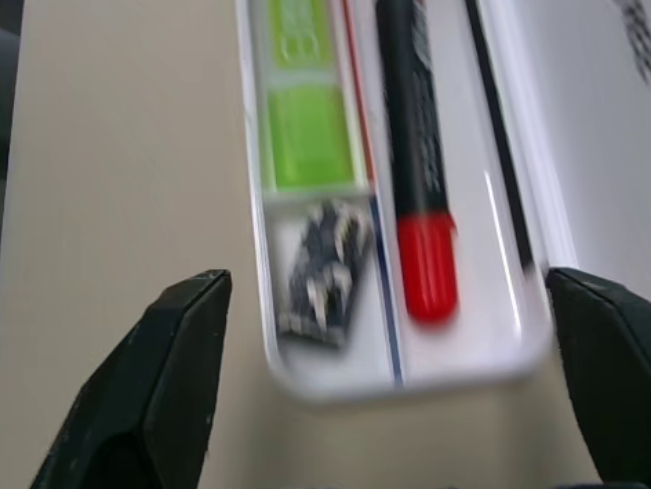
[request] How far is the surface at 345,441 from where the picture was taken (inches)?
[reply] about 6.4 in
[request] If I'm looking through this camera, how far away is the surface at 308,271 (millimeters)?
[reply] about 160 mm
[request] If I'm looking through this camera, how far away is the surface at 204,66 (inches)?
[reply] about 7.8 in
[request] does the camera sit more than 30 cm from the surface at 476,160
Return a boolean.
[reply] false
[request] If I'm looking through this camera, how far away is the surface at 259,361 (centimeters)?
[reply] about 16.7 cm
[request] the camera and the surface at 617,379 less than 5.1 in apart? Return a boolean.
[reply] true
